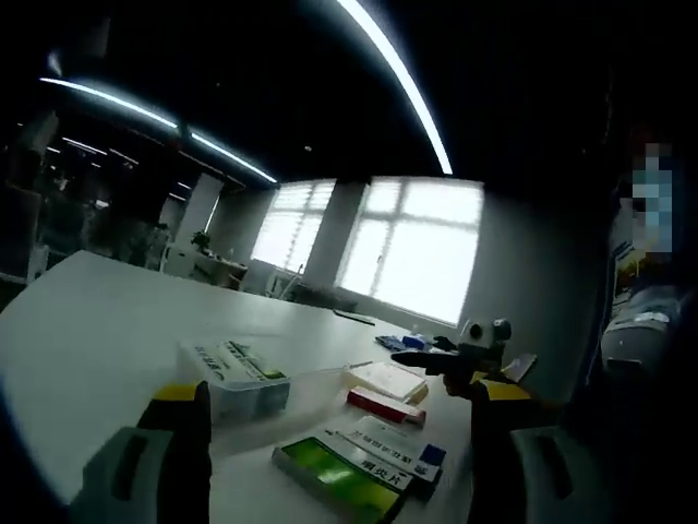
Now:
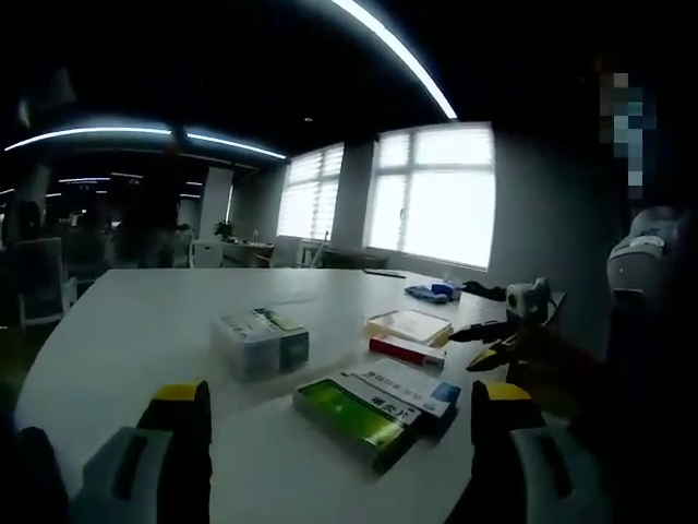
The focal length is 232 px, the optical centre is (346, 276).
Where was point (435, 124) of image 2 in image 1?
[429, 177]
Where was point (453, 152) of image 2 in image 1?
[441, 207]
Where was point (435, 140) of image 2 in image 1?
[425, 192]
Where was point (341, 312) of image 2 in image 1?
[315, 356]
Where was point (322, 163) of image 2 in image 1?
[310, 195]
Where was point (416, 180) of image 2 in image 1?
[399, 229]
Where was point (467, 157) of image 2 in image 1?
[454, 214]
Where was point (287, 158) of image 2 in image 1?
[277, 183]
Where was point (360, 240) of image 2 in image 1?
[333, 279]
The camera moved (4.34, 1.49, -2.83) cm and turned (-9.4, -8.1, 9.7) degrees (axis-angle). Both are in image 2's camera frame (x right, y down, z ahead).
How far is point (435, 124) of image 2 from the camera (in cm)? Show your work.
In image 1: (429, 177)
Lens distortion: too large to triangulate
Depth by eye ≈ 246.5 cm
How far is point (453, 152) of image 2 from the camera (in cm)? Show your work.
In image 1: (441, 207)
Lens distortion: too large to triangulate
Depth by eye ≈ 234.3 cm
